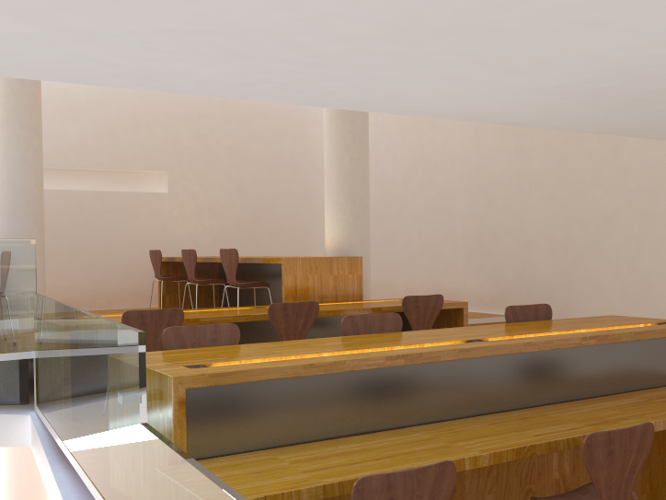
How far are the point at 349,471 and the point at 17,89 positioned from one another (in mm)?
5797

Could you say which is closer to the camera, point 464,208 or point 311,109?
point 464,208

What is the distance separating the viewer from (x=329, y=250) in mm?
7613

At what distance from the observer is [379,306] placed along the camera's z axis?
20.7ft

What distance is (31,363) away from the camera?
23.7 feet

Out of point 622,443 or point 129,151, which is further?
point 129,151

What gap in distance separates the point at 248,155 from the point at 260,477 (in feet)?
26.6

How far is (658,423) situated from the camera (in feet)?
11.4

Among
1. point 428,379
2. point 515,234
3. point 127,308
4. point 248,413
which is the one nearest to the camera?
point 248,413

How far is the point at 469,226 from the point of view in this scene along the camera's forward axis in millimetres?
8556

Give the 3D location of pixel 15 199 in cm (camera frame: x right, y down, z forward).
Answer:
(-280, -44, 732)

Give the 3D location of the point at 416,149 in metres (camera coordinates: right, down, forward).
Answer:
(0.96, -1.15, 9.36)

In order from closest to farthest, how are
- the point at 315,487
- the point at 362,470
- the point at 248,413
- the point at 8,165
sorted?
1. the point at 315,487
2. the point at 362,470
3. the point at 248,413
4. the point at 8,165

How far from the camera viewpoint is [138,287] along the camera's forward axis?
9799 mm

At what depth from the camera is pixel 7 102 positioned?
732cm

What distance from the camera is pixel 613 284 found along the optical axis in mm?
6915

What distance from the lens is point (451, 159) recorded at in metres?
8.81

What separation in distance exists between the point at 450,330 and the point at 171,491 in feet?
7.32

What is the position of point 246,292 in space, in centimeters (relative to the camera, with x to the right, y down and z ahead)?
(-95, 47, 908)

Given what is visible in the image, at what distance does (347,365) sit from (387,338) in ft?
2.55

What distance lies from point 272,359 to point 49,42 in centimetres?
271

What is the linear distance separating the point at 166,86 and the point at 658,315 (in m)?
6.30

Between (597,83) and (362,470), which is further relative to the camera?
(362,470)
